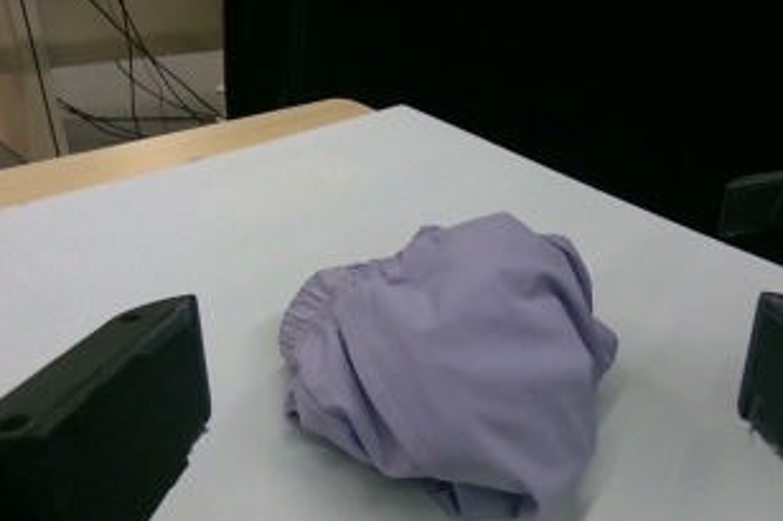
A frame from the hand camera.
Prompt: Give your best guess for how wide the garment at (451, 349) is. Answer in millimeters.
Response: About 150 mm across.

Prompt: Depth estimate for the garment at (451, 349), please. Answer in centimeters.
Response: Depth: 21.4 cm.

